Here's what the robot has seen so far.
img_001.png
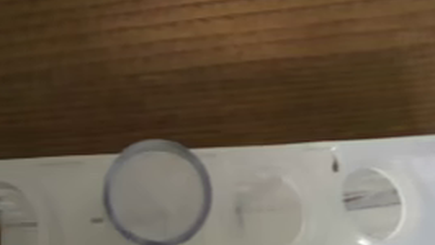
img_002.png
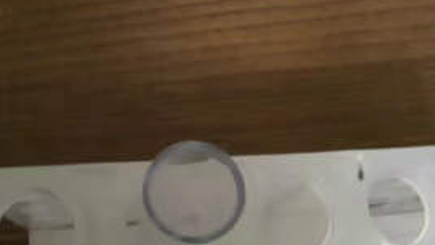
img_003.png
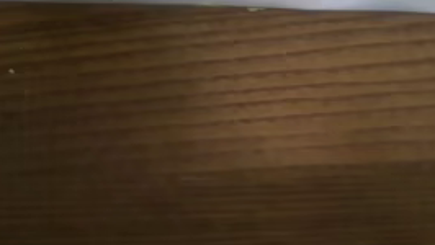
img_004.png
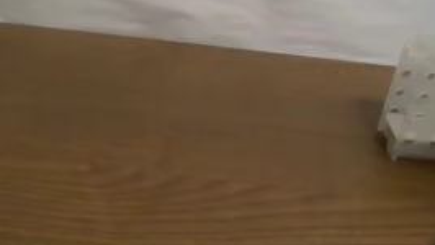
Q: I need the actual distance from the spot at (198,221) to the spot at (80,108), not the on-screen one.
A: 7.0 in
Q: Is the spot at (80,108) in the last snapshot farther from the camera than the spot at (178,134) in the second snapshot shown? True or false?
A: true
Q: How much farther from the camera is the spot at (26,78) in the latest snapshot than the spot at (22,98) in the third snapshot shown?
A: 11.3 in
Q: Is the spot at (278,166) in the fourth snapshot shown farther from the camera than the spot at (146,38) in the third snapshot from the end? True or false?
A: true
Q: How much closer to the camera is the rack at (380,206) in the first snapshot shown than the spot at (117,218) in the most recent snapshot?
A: 9.3 in
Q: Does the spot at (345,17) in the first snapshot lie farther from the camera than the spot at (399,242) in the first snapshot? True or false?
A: true
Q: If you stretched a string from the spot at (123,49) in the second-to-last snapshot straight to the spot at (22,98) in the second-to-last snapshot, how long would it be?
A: 2.0 in
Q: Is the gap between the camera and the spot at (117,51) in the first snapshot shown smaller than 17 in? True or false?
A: true
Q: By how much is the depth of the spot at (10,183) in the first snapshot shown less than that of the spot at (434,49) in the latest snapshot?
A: 13.6 in
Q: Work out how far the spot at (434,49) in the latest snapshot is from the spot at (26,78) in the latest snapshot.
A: 14.9 in
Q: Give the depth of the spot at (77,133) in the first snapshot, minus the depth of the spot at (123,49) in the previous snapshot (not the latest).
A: -1.3 in
